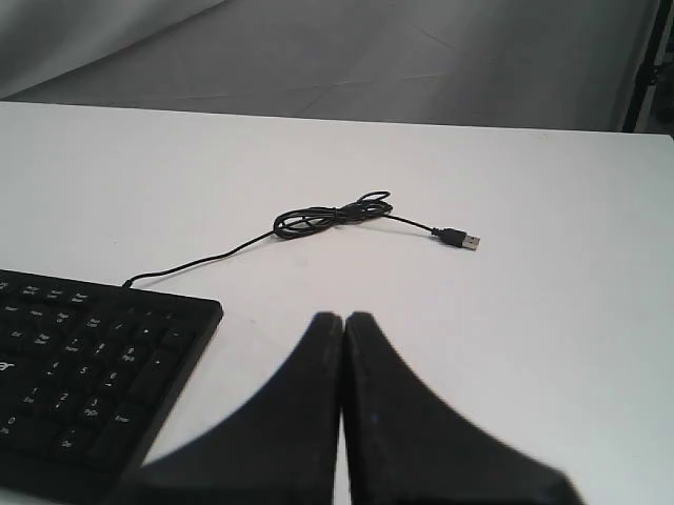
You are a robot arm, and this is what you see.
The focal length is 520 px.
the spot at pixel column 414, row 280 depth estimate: 41.6 centimetres.
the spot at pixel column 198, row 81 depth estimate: 118.8 centimetres.
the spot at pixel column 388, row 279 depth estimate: 41.7 centimetres.
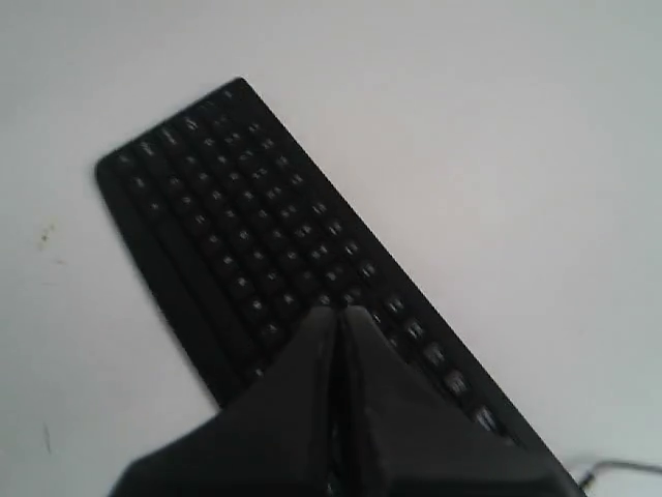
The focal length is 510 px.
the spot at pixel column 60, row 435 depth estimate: 32.3 centimetres.
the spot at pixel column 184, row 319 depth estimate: 33.6 centimetres.
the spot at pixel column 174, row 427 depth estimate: 32.2 centimetres.
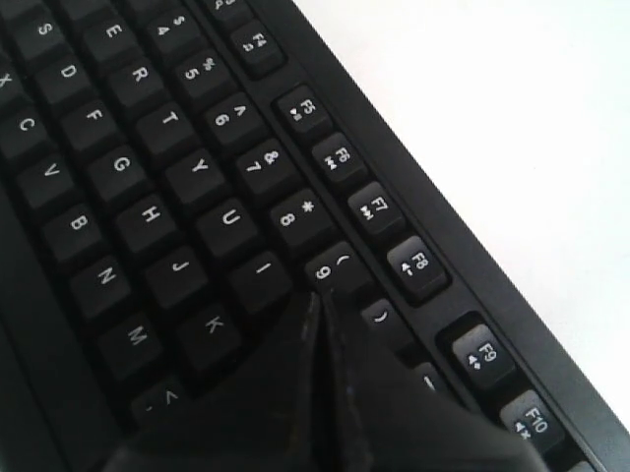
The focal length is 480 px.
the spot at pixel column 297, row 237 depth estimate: 13.6 centimetres.
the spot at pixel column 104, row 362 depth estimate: 13.2 centimetres.
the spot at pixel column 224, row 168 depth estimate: 14.6 centimetres.
